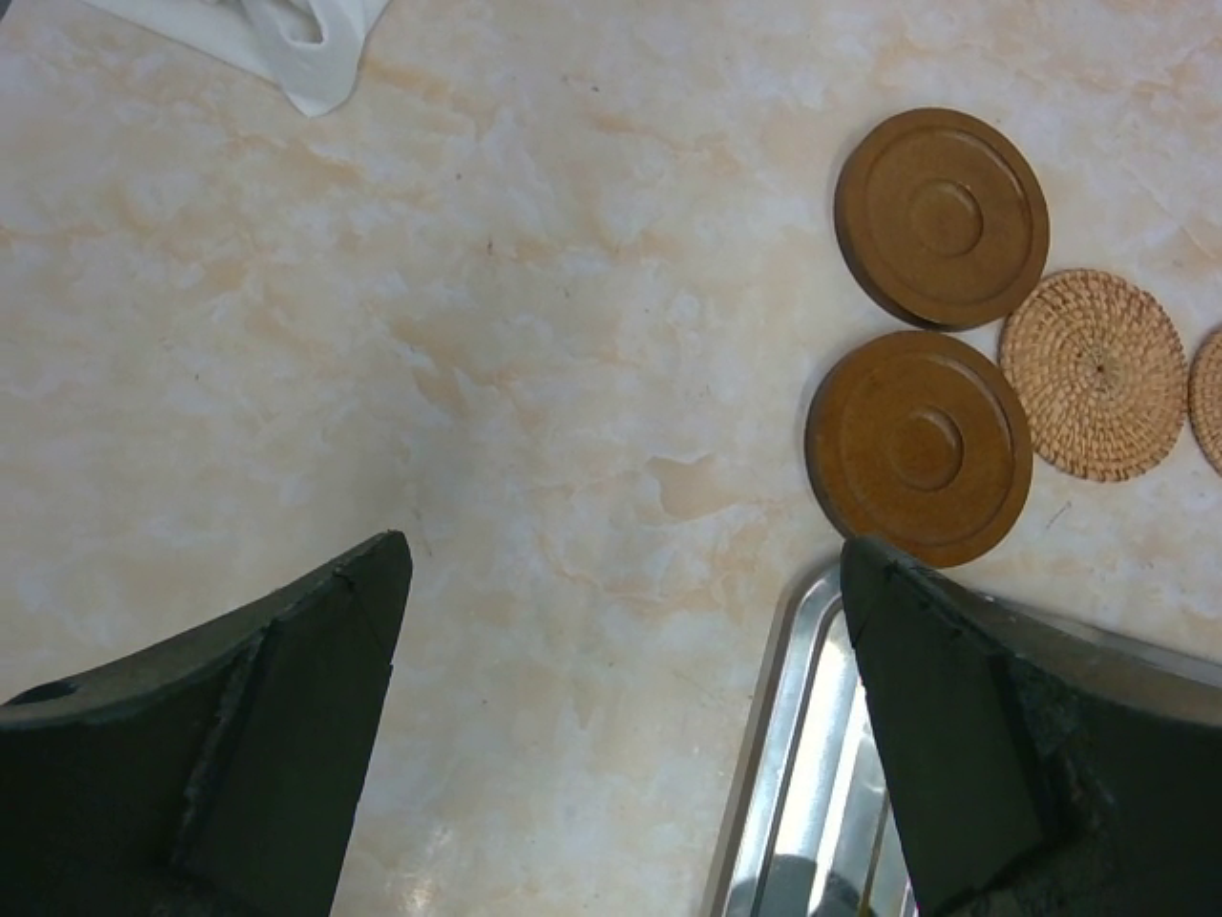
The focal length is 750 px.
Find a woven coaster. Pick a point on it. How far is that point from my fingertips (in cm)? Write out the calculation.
Where the fingertips would meet: pixel (625, 555), depth ~ 14.9 cm
Woven coaster: pixel (1093, 354), depth ~ 36.7 cm
Forward = object depth - fingertip depth = 36.7 - 14.9 = 21.8 cm
Right of the fingertips ~ 23.4 cm
Down from the fingertips ~ -7.1 cm
Total distance = sqrt(forward**2 + right**2 + down**2) = sqrt(21.8**2 + 23.4**2 + (-7.1)**2) = 32.8 cm
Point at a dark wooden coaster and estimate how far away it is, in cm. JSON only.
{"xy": [919, 440], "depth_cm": 34.2}
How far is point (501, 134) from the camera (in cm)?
32.9
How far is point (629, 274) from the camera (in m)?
0.332
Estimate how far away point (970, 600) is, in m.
0.105
